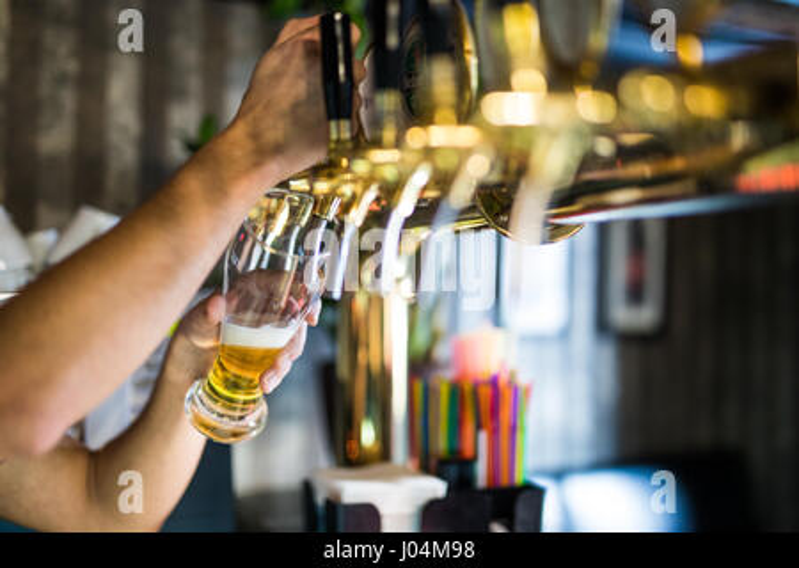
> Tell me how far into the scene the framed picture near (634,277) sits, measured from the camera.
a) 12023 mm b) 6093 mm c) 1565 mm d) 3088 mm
d
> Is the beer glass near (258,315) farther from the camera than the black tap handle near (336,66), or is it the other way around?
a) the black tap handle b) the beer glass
b
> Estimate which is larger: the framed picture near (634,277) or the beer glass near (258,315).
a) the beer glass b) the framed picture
b
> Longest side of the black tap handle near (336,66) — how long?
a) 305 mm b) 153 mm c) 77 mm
c
